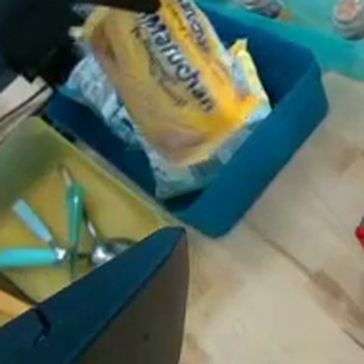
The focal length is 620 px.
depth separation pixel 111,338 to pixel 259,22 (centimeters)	51
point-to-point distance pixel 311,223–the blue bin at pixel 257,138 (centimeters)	8
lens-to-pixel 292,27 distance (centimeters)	55
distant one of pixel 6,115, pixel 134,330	pixel 6,115
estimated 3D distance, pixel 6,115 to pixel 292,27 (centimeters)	42
